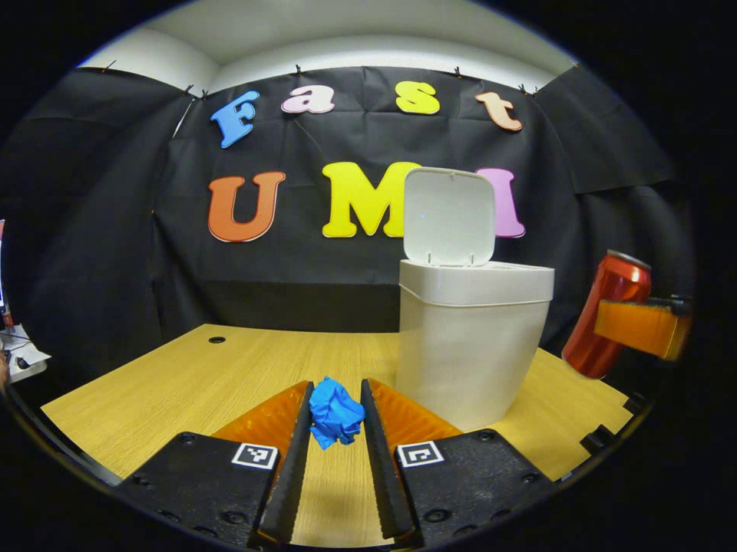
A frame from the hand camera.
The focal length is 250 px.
nearer the camera? pixel (x=470, y=237) or pixel (x=253, y=421)
Options: pixel (x=253, y=421) | pixel (x=470, y=237)
pixel (x=253, y=421)
In this image, is pixel (x=287, y=294) over 30 cm away from the camera?
Options: No | Yes
Yes
In this image, which is closer: pixel (x=198, y=406) or pixel (x=246, y=115)?
Options: pixel (x=198, y=406) | pixel (x=246, y=115)
pixel (x=198, y=406)
What distance is pixel (x=274, y=231) from the camera at?
Options: 70.2 cm | 142.4 cm
70.2 cm
What is the distance between the camera and pixel (x=263, y=174)?
Options: 70.2 cm | 126.3 cm
70.2 cm
